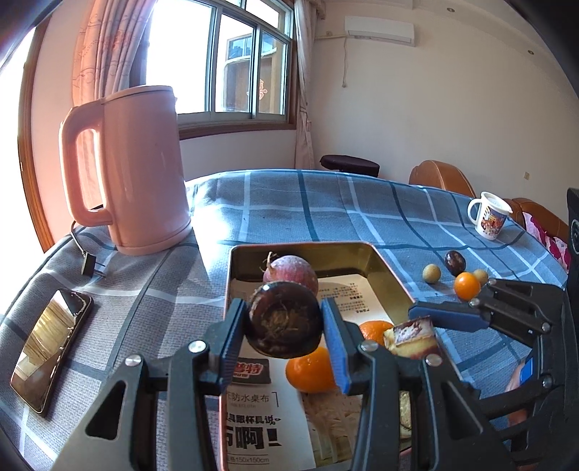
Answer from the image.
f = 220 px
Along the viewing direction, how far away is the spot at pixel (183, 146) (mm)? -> About 1043 mm.
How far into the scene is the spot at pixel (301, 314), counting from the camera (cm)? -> About 10.6 cm.
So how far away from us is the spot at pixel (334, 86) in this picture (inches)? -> About 79.0 in.
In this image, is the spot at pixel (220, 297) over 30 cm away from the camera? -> No.
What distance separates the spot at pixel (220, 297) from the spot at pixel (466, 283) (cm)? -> About 29.2 cm.
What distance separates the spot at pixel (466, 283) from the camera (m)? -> About 0.203 m.
